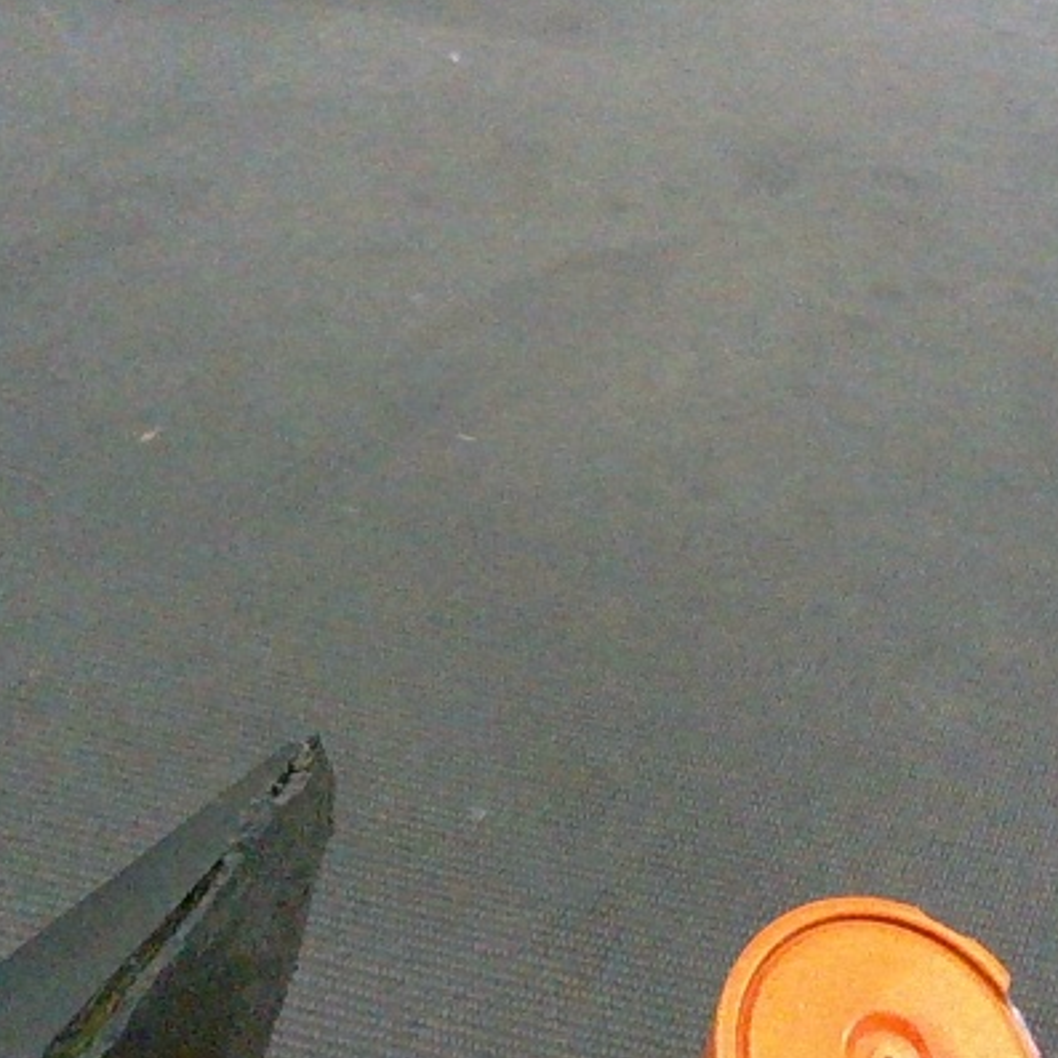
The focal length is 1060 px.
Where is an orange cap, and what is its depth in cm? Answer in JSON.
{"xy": [870, 1035], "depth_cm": 13.6}
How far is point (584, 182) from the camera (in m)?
0.54
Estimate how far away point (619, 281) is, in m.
0.46
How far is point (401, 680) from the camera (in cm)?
27.6
